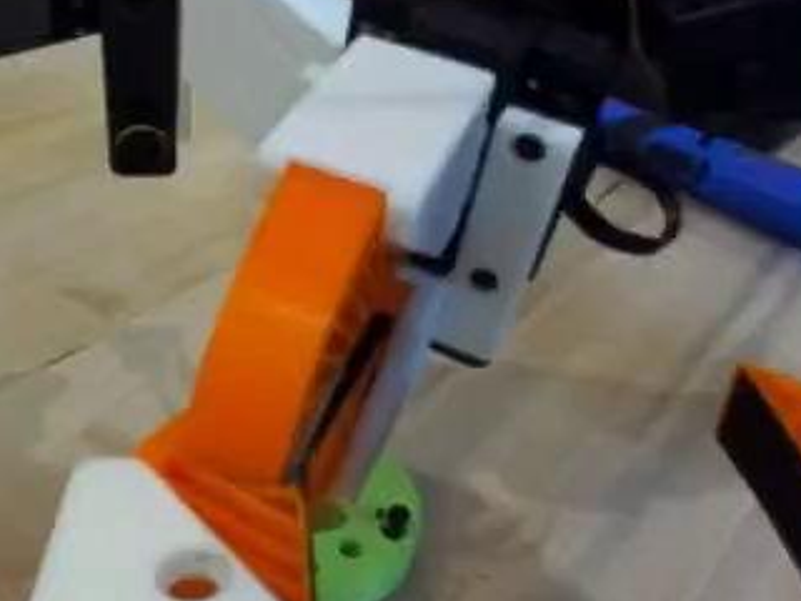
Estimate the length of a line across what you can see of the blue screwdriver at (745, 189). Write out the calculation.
True size ~ 4.5 cm
Opposite edges: (736, 217), (759, 153)
Apparent size = sqrt((759 - 736)**2 + (217 - 153)**2) = 68 px
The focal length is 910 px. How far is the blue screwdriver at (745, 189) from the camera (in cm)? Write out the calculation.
Distance from the camera = focal length * true size / apparent size = 910 * 4.5 / 68 = 60.2 cm
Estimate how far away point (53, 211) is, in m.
0.537
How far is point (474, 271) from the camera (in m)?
0.231
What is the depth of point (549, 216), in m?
0.211
